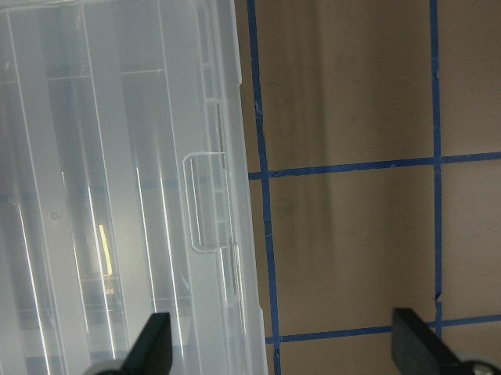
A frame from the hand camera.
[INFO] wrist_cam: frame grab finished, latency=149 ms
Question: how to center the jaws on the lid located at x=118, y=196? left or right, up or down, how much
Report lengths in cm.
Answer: 18.4 cm to the left and 1.6 cm up, then it's aligned.

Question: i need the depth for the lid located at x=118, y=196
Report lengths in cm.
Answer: Approximately 46.1 cm.

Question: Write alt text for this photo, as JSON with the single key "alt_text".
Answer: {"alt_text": "A clear ridged plastic item on a brown surface with blue grid lines, with two dark gripper tips at the bottom edge."}

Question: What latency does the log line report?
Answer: 149 ms

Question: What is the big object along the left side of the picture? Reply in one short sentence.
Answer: It is a see-through plastic object with raised ridges, like a storage box or its lid.

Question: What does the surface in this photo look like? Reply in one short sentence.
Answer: It is a flat brown surface divided into rectangles by dark blue lines.

